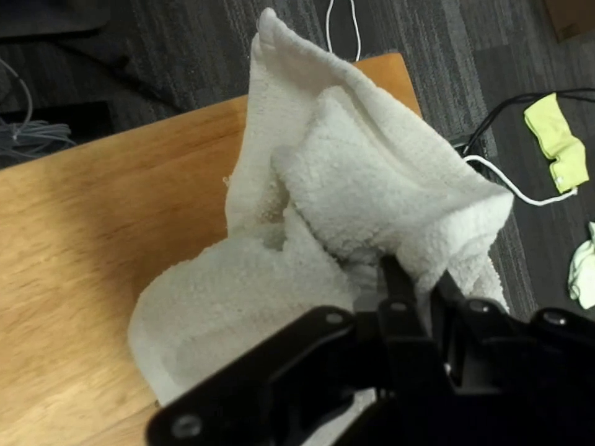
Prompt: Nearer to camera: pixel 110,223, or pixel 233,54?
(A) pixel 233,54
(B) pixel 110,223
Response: B

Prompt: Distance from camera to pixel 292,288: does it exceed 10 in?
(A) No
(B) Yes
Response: A

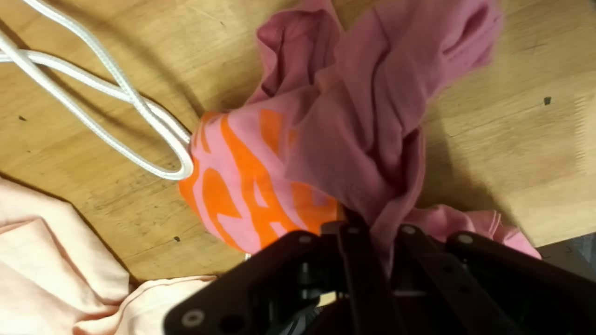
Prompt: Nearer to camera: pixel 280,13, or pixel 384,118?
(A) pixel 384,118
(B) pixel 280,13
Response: A

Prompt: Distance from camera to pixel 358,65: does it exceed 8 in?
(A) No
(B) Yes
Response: A

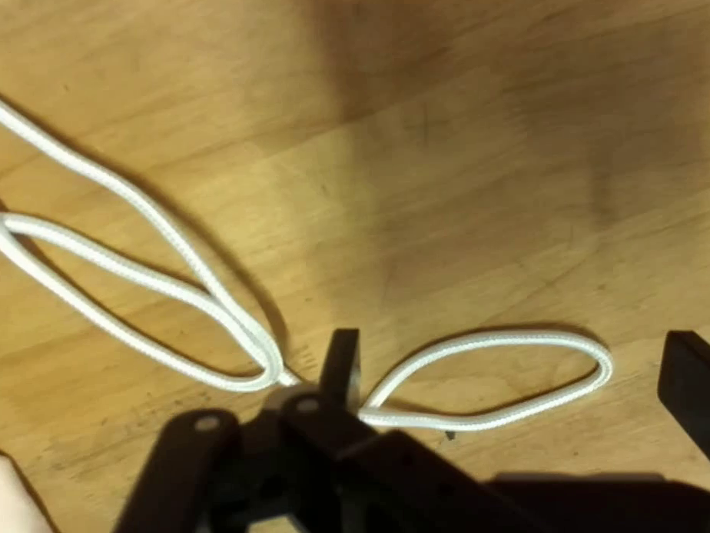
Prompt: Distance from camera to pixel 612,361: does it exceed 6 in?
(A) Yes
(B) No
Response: A

